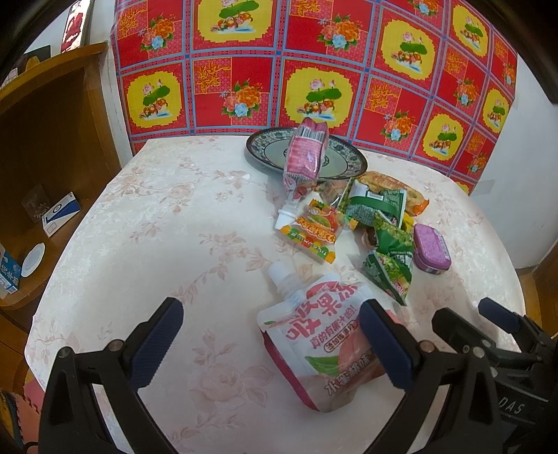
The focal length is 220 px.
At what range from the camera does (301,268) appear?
169 mm

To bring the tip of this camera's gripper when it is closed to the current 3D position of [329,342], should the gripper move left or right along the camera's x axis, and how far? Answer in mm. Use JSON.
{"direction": "right", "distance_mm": 31}

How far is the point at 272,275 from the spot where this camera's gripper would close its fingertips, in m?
0.033

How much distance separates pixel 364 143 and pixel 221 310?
379mm

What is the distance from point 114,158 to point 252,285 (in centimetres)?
43.6

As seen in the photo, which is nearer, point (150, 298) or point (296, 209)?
point (150, 298)

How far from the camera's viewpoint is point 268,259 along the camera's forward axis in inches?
6.78

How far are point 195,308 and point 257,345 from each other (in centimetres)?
5.0

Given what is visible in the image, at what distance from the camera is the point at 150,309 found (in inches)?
5.21

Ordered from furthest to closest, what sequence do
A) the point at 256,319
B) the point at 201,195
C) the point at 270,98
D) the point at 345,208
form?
the point at 270,98 → the point at 201,195 → the point at 345,208 → the point at 256,319

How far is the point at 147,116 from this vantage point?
0.997 ft

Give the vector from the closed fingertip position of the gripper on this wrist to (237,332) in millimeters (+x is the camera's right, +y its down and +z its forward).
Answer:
(-21, 27, -1)

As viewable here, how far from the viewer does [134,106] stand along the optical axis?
0.928ft

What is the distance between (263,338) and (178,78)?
38.8 cm

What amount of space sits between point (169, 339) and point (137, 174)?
251mm

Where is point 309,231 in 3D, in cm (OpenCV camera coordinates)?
(3.1, -0.6, 16.6)

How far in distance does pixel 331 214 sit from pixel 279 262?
6.3 cm

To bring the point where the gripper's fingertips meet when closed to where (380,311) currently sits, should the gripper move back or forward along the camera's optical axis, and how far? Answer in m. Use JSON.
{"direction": "back", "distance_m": 0.041}

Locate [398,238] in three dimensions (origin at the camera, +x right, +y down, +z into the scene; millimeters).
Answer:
(105, 1, 152)

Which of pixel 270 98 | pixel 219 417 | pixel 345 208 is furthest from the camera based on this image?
pixel 270 98

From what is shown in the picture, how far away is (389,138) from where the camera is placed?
1.099 feet

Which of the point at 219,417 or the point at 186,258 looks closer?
the point at 219,417

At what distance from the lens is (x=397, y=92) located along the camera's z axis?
263mm

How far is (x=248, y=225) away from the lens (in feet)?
0.644

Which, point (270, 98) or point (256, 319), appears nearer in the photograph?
point (256, 319)

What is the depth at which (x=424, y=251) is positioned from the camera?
16.9 centimetres

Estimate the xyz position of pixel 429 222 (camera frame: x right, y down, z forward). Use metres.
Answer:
(0.208, -0.020, 0.222)
